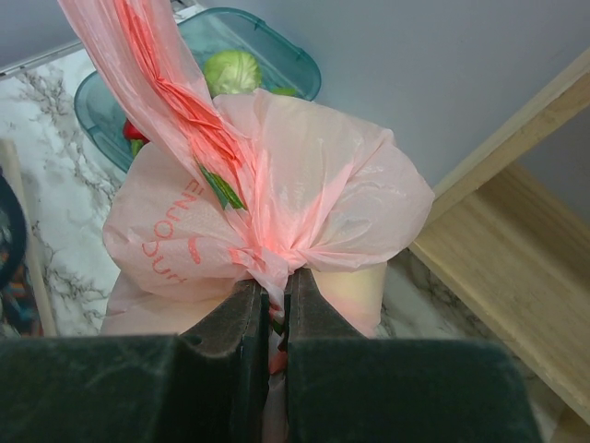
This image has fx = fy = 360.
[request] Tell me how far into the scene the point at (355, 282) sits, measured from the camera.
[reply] Around 14.8 cm
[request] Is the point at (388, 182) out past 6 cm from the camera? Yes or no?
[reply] Yes
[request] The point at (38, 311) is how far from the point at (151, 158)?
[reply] Around 42.6 cm
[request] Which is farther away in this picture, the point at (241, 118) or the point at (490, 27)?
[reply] The point at (490, 27)
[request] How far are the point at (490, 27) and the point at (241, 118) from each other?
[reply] Around 41.5 cm
